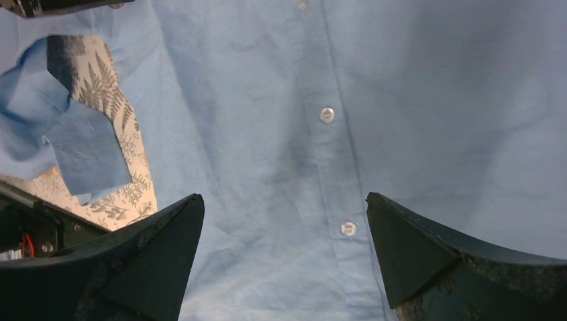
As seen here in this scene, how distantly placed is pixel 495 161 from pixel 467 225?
0.05m

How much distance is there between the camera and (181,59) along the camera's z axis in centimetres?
26.4

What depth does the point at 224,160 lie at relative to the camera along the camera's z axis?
0.869ft

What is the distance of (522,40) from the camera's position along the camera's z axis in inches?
6.66

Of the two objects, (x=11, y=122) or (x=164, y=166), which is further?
(x=11, y=122)

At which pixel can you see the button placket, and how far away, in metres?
(327, 115), 0.222 metres

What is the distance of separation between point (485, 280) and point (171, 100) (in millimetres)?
271

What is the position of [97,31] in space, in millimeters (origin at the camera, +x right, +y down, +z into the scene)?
(-192, -135, 292)

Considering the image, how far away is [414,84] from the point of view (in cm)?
19.5

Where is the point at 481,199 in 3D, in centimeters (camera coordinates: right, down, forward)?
(13.0, 2.4, 19.0)

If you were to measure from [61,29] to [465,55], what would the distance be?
0.36 meters

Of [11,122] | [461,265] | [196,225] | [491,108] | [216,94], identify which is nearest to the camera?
[461,265]

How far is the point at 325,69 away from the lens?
217 millimetres

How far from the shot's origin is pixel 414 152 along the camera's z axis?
0.20 meters

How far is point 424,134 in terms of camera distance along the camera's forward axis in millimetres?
198

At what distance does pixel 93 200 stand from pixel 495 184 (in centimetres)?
41.2

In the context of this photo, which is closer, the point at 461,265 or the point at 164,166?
the point at 461,265

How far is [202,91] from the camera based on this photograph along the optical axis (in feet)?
0.86
